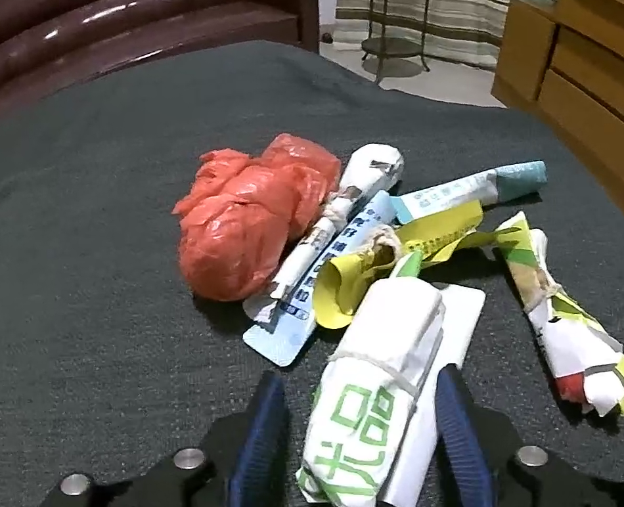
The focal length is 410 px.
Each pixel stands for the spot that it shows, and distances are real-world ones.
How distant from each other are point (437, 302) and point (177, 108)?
28.9 centimetres

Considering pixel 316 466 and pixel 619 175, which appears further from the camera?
pixel 619 175

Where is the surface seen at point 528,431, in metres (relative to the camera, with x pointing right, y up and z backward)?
(0.072, -0.060, -0.112)

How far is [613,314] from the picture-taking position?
0.460ft

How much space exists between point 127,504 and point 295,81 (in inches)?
14.48

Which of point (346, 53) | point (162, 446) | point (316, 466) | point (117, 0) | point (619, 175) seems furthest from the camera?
point (346, 53)

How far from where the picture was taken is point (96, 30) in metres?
1.434

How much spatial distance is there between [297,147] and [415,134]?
105 millimetres

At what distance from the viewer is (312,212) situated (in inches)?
6.44

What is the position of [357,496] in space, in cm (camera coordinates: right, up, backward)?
(1.0, -6.1, -8.9)

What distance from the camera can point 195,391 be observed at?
0.436 ft

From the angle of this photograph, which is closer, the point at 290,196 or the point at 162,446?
the point at 162,446

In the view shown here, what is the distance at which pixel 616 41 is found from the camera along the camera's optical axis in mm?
806

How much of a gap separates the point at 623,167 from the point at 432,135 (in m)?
1.142

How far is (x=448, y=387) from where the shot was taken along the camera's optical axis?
0.103 metres

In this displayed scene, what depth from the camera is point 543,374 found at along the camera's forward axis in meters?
0.127

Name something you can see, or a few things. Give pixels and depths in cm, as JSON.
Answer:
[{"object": "crumpled flyer", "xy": [571, 332], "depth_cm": 11.9}, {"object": "white roll", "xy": [374, 411], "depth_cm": 10.1}, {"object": "yellow wrapper", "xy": [400, 253], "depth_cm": 14.3}, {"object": "flat white strip", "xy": [456, 312], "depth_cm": 14.3}, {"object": "white-and-blue wrapper", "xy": [295, 316], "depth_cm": 14.6}, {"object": "red bag", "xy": [249, 227], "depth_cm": 14.0}]

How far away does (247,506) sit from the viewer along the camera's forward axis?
0.224ft
